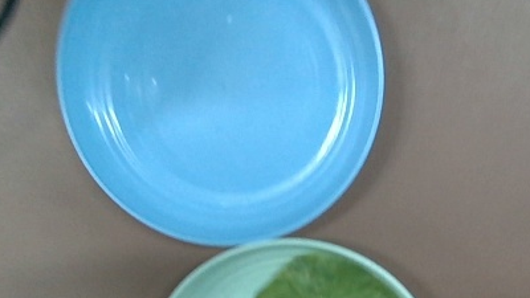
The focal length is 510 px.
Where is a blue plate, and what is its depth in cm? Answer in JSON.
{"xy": [219, 58], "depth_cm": 32.0}
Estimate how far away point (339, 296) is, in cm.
34.0
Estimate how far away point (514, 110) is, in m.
0.322
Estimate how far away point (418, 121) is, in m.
0.327
